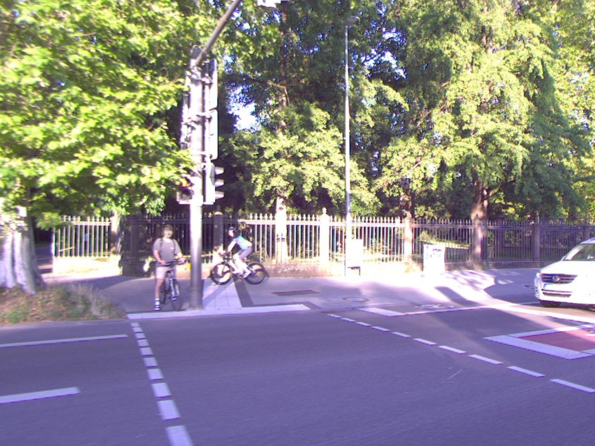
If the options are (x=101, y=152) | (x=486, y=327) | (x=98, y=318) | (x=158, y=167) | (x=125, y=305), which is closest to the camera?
(x=486, y=327)

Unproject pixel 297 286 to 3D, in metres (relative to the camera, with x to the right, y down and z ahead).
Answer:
(0.03, 1.74, 14.82)

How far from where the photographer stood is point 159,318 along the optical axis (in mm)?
10093

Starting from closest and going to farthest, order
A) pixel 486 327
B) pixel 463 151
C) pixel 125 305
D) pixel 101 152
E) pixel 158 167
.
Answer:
pixel 486 327, pixel 101 152, pixel 158 167, pixel 125 305, pixel 463 151

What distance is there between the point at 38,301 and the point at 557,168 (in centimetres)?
2014

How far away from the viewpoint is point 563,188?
23215mm

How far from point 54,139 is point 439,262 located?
1458cm

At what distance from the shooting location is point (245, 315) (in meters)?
10.5

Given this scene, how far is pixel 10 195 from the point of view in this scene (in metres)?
10.9

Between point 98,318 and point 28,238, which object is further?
point 28,238

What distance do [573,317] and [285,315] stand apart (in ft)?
18.3

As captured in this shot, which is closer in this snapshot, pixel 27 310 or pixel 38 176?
pixel 27 310

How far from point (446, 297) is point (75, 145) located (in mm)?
9277

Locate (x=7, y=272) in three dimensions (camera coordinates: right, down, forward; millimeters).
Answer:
(-5699, 960, 10877)

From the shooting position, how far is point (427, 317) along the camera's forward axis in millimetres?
9724

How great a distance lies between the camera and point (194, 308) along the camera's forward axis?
446 inches

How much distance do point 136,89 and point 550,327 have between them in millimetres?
8574

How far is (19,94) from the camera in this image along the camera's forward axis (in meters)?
11.7

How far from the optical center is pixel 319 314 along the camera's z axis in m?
10.6

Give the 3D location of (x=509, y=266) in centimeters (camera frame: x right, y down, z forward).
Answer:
(881, 174, 2094)

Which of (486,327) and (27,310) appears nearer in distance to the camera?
(486,327)

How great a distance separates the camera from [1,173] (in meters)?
9.11

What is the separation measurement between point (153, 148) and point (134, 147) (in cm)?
55
